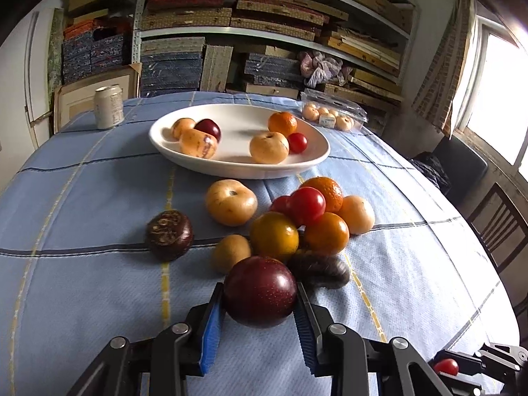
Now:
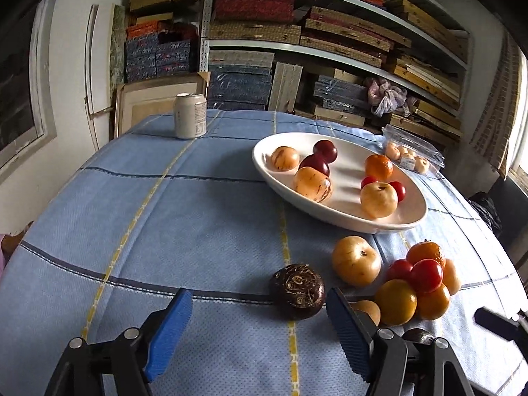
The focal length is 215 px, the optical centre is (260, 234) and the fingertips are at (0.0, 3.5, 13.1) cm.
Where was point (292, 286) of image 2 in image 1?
[157, 228]
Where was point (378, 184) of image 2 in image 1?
[266, 134]
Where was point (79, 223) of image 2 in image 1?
[14, 216]
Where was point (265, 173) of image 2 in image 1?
[157, 143]
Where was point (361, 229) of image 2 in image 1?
[246, 175]
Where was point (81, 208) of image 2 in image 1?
[16, 204]
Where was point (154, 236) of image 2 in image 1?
[67, 213]
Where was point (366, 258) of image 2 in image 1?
[236, 197]
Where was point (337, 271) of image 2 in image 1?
[210, 213]
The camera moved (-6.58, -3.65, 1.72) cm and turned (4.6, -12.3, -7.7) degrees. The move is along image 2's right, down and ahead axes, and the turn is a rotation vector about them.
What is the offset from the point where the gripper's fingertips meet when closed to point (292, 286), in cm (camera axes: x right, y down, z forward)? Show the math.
Same point in image 1: (157, 228)
Lens distortion: too large to triangulate
Estimated depth ~ 14.5 cm
Right of the camera ~ 2.2 cm
Down from the camera ~ 3.7 cm
From the fingertips = (right, down, depth) - fingertips = (2.2, 3.7, 14.5) - (0.0, 3.5, 13.1) = (2.2, 0.2, 1.4) cm
Between the fingers? maybe
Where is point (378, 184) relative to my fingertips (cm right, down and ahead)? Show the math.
Same point in image 1: (266, 134)
Lens distortion: too large to triangulate
Estimated depth ~ 22.0 cm
Right of the camera ~ 13.9 cm
Down from the camera ~ -5.8 cm
From the fingertips = (right, down, depth) - fingertips = (13.9, -5.8, 22.0) - (0.0, 3.5, 13.1) = (13.9, -9.3, 8.9) cm
Between the fingers? no
